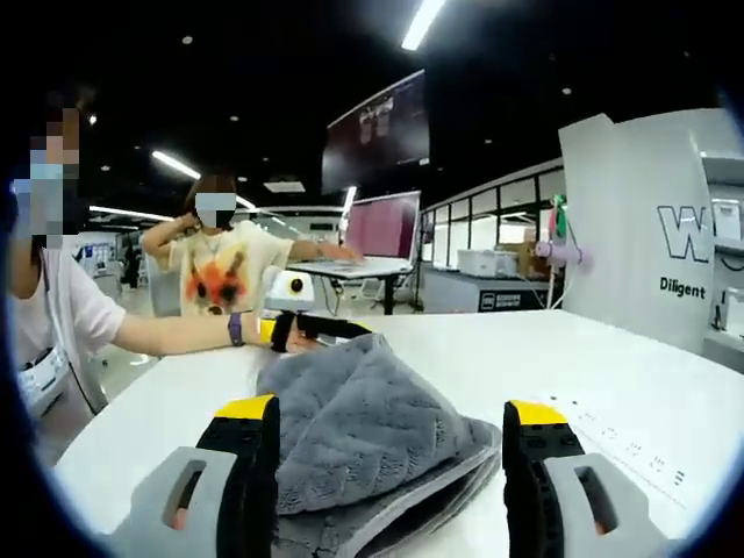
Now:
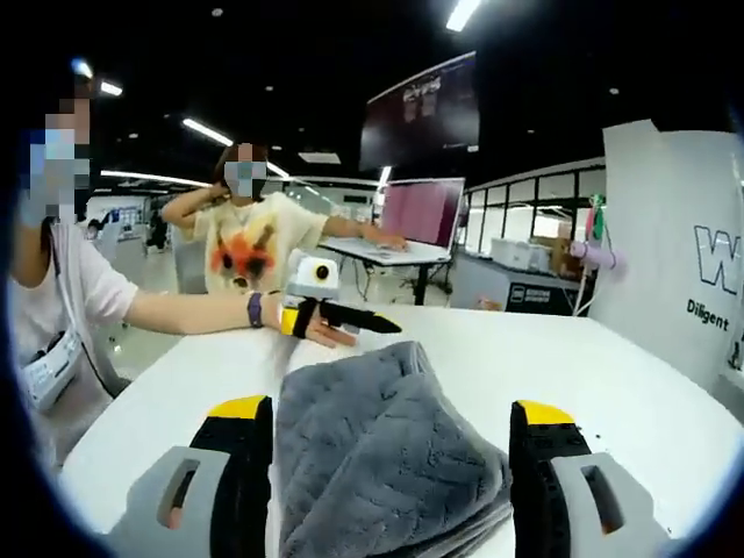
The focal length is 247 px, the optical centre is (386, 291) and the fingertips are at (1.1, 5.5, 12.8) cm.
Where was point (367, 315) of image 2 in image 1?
[341, 323]
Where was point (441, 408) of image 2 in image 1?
[395, 367]
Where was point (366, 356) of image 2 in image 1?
[334, 348]
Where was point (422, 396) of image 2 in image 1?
[379, 361]
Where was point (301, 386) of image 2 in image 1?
[276, 375]
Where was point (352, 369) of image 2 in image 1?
[325, 359]
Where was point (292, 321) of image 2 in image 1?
[270, 330]
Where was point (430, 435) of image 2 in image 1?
[385, 387]
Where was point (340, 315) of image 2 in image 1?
[316, 326]
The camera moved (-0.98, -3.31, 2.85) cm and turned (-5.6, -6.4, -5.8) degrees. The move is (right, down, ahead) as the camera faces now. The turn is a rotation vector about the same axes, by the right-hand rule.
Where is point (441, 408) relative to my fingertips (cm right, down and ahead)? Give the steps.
Same point in image 1: (395, 367)
Lens distortion: too large to triangulate
Depth by eye ≈ 14.1 cm
Right of the camera ≈ 3.4 cm
Down from the camera ≈ 7.4 cm
From the fingertips = (right, down, depth) - fingertips = (3.4, 7.4, 14.1) - (1.1, 5.5, 12.8) = (2.3, 1.9, 1.3) cm
Would the fingertips close on that exact spot? no
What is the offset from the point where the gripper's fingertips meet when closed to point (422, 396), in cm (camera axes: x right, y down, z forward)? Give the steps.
Same point in image 1: (379, 361)
Lens distortion: too large to triangulate
Depth by eye ≈ 15.3 cm
Right of the camera ≈ 2.4 cm
Down from the camera ≈ 7.0 cm
From the fingertips = (right, down, depth) - fingertips = (2.4, 7.0, 15.3) - (1.1, 5.5, 12.8) = (1.3, 1.5, 2.5) cm
Would the fingertips close on that exact spot? no
